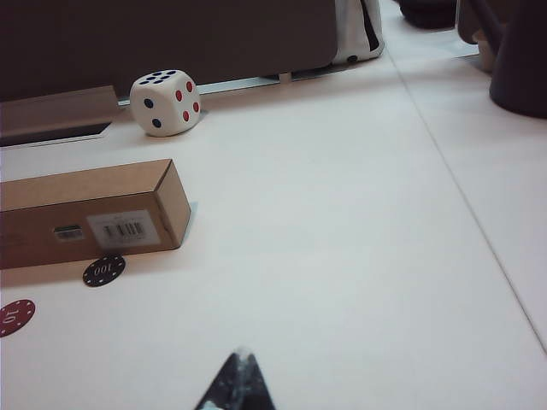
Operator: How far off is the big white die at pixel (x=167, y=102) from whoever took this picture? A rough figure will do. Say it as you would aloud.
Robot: fifty-eight centimetres
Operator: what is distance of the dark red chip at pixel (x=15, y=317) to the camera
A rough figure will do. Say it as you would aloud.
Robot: thirty-four centimetres
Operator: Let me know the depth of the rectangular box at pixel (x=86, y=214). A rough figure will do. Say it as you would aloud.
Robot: thirty-six centimetres
